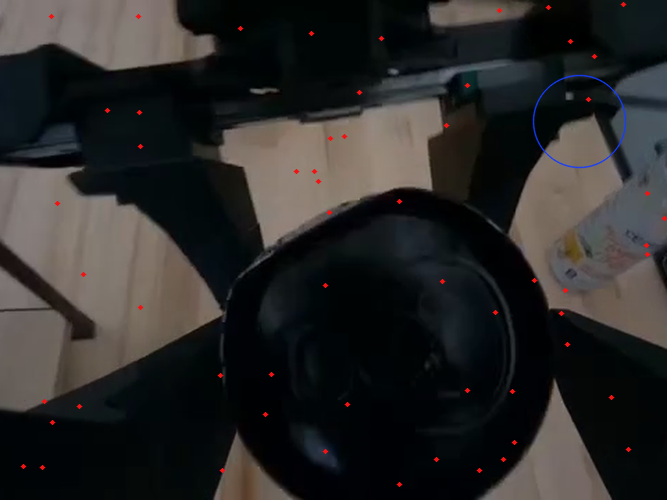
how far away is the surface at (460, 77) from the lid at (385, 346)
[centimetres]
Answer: Approximately 7.5 cm.
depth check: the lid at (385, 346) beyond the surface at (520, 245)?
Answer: No.
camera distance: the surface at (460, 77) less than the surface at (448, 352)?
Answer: No.
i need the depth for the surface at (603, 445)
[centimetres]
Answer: Approximately 8.2 cm.
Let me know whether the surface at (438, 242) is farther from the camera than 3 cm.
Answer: Yes.
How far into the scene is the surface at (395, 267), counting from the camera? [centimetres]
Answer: Approximately 7.7 cm.
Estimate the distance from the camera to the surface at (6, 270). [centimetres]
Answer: Approximately 23.7 cm.
